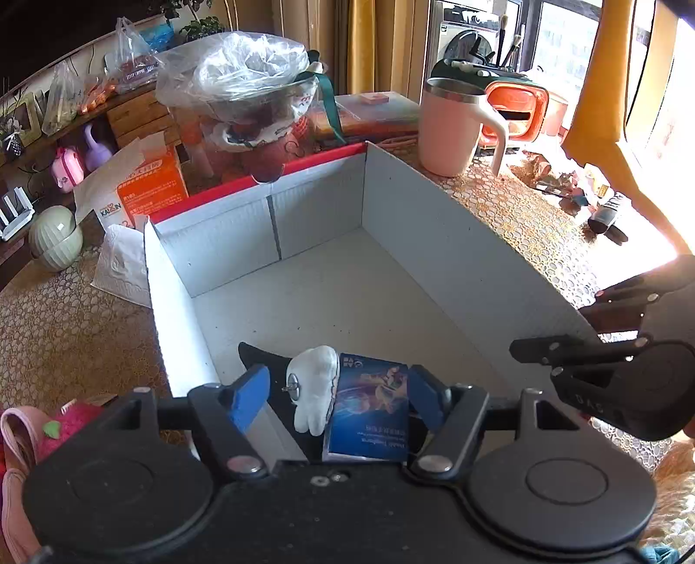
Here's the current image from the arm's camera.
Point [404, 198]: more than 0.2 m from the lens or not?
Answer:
Yes
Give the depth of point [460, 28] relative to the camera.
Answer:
Approx. 121.9 cm
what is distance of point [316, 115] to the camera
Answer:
Approx. 45.9 cm
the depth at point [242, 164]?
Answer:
Approx. 38.1 cm
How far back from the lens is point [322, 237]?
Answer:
Approx. 32.2 cm
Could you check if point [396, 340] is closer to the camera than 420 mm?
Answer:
Yes
